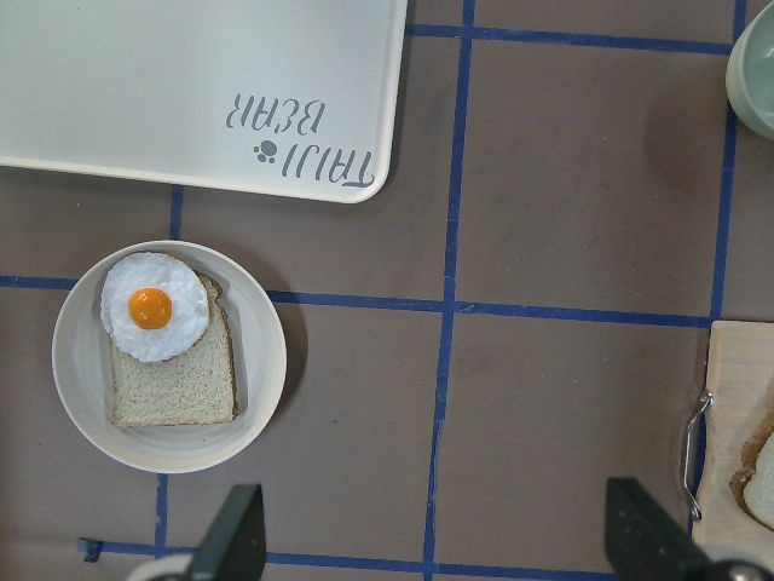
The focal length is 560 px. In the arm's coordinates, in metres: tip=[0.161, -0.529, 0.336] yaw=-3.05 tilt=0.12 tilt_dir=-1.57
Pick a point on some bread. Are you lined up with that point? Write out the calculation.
Bread: at (189, 387)
Spot straight below the gripper: (401, 358)
Offset right in the picture ≈ -0.182 m
Offset up in the picture ≈ -0.018 m
Picture right, in the arm's axes = (cos(yaw), sin(yaw)) = (cos(-3.05), sin(-3.05)) = (-0.996, -0.091)
Picture up, in the arm's axes = (-sin(yaw), cos(yaw)) = (0.091, -0.996)
Move = offset right × picture right + offset up × picture up = -0.182 × (-0.996, -0.091) + (-0.018) × (0.091, -0.996) = (0.180, 0.034) m
Goal = tip + move = (0.161, -0.529) + (0.180, 0.034) = (0.341, -0.495) m
Length of the move = √(0.180² + 0.034²) = 0.183 m
Lined up (within 0.02 m)? 0.183 ≥ 0.02, so no
